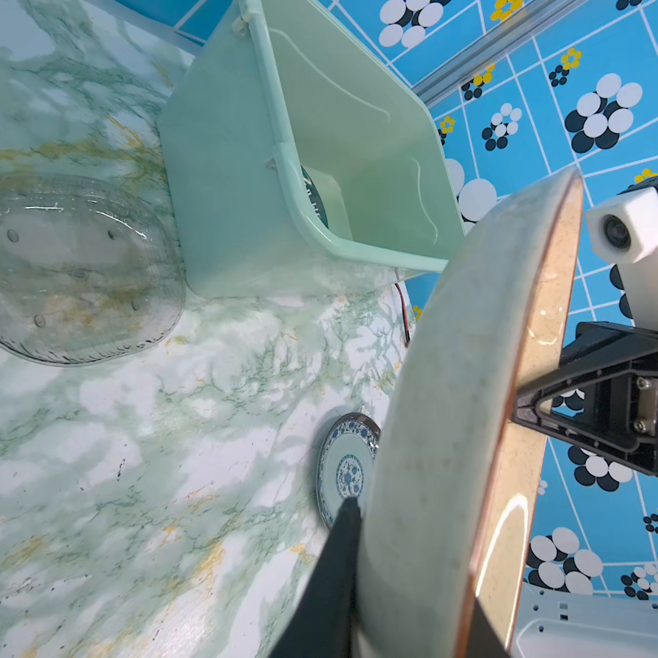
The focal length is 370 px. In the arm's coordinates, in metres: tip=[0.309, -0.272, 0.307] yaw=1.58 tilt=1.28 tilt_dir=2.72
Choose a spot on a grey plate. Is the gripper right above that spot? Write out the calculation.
Grey plate: pixel (351, 442)
Spot straight below the gripper: (9, 551)
Offset right in the image ~ 0.322 m
Offset up in the image ~ 0.134 m
Image right, in the arm's axes = (cos(yaw), sin(yaw)) = (cos(1.58), sin(1.58)) = (-0.009, 1.000)
Image up, in the arm's axes = (-sin(yaw), cos(yaw)) = (-1.000, -0.009)
Move = offset right * image right + offset up * image up = 0.322 * (-0.009, 1.000) + 0.134 * (-1.000, -0.009) = (-0.137, 0.321) m
Goal = tip + move = (0.309, -0.272) + (-0.137, 0.321) = (0.172, 0.049) m
Distance to move = sqrt((-0.137)**2 + 0.321**2) = 0.349 m
Lined up (within 0.02 m)? 0.349 >= 0.02, so no
